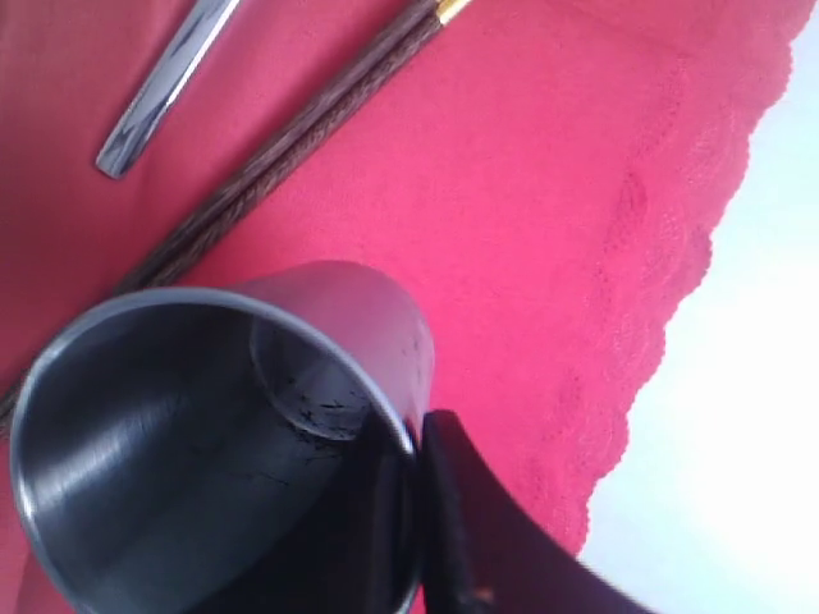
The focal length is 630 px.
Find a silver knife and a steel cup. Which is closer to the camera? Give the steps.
Silver knife: at (166, 83), depth ≈ 20.8 cm
Steel cup: at (205, 434), depth ≈ 15.0 cm
Comparison: 15.0 < 20.8
Closer to the camera: steel cup
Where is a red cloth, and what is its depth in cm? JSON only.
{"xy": [576, 193], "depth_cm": 22.3}
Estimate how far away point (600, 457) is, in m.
0.238
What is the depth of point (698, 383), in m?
0.237
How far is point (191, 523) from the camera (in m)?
0.132
